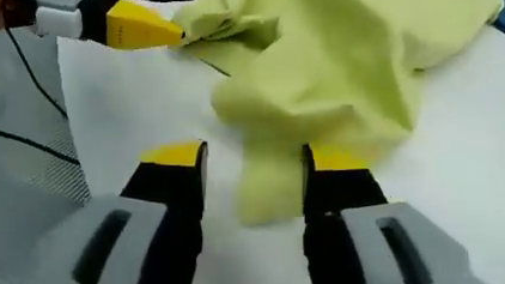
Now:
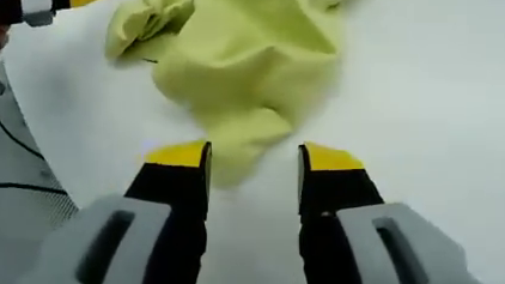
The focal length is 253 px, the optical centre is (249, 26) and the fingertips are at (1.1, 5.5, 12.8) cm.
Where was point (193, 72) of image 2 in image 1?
[259, 108]
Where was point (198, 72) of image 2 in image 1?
[264, 110]
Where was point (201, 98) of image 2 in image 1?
[257, 135]
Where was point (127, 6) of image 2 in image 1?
[201, 1]
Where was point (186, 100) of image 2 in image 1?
[240, 130]
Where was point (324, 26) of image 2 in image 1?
[408, 95]
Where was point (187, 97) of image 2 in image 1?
[242, 128]
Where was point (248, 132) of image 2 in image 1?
[292, 182]
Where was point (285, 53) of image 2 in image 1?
[362, 117]
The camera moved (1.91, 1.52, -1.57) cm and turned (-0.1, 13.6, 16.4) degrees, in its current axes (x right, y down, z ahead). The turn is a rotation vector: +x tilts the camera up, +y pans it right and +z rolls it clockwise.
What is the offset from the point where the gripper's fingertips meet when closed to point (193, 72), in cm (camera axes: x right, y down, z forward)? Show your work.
Match in image 1: (259, 108)
Lens distortion: small
Corrected for the turn = (259, 108) rotated by (0.1, -13.6, -16.4) degrees = (222, 111)
Parallax in y = 111 − 72 = 39 px
Pixels from centre = 111 − 26 = 85 px
Depth = (focal length × move down − pixels from centre × move ahead) ÷ parallax = (253 × 1.52 − 85 × (-1.57)) ÷ 39 = (384.56 − (-133.45)) ÷ 39 = 518.01 ÷ 39 = 13.3 cm
Right of the camera = (x − centre x) × depth ÷ focal length = (193 − 249) × 13.3 ÷ 253 = -2.9 cm
Down from the camera = (y − centre y) × depth ÷ focal length = (72 − 26) × 13.3 ÷ 253 = 2.4 cm
Offset = (right, down, depth) − fingertips = (-2.9, 2.4, 13.3) − (1.1, 5.5, 12.8) = (-4.0, -3.1, 0.5) cm
Would the fingertips close on that exact spot? no
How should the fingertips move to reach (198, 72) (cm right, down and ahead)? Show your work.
Match in image 1: (264, 110)
Lens distortion: small
Corrected for the turn = (264, 110) rotated by (0.1, -13.6, -16.4) degrees = (228, 111)
Parallax in y = 111 − 72 = 39 px
Pixels from centre = 111 − 26 = 85 px
Depth = (focal length × move down − pixels from centre × move ahead) ÷ parallax = (253 × 1.52 − 85 × (-1.57)) ÷ 39 = (384.56 − (-133.45)) ÷ 39 = 518.01 ÷ 39 = 13.3 cm
Right of the camera = (x − centre x) × depth ÷ focal length = (198 − 249) × 13.3 ÷ 253 = -2.7 cm
Down from the camera = (y − centre y) × depth ÷ focal length = (72 − 26) × 13.3 ÷ 253 = 2.4 cm
Offset = (right, down, depth) − fingertips = (-2.7, 2.4, 13.3) − (1.1, 5.5, 12.8) = (-3.8, -3.1, 0.5) cm
Would the fingertips close on that exact spot? no
